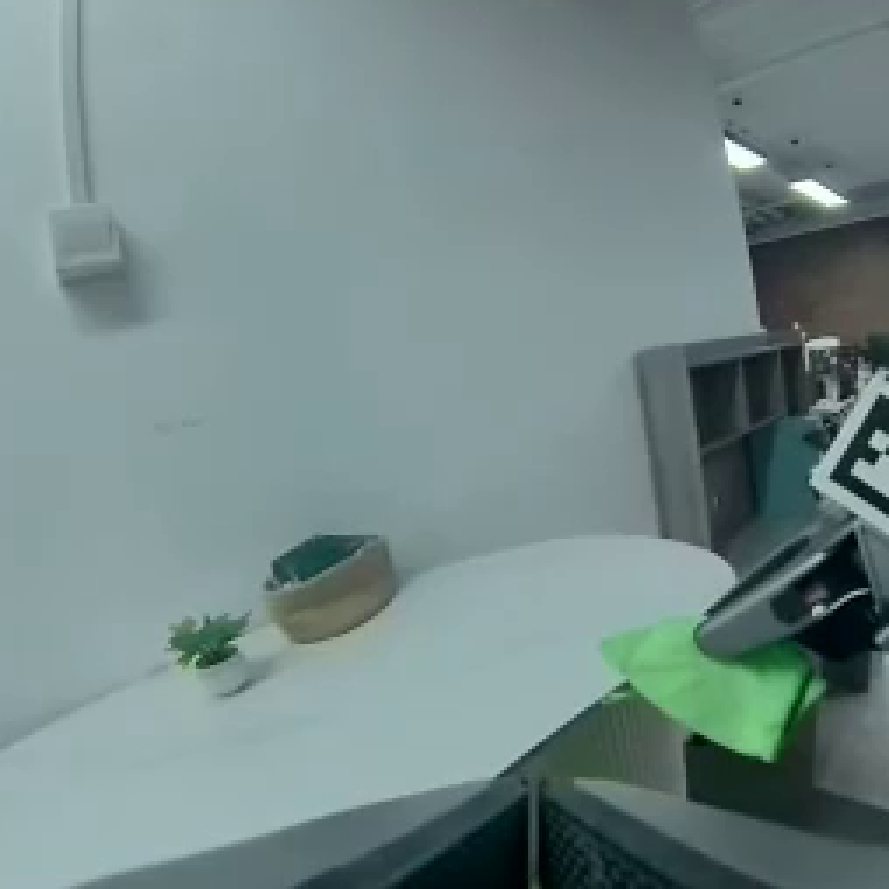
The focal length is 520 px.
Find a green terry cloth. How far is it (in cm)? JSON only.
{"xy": [747, 708], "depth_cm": 30.6}
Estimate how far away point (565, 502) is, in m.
1.16
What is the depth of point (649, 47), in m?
1.33
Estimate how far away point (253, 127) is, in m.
0.66
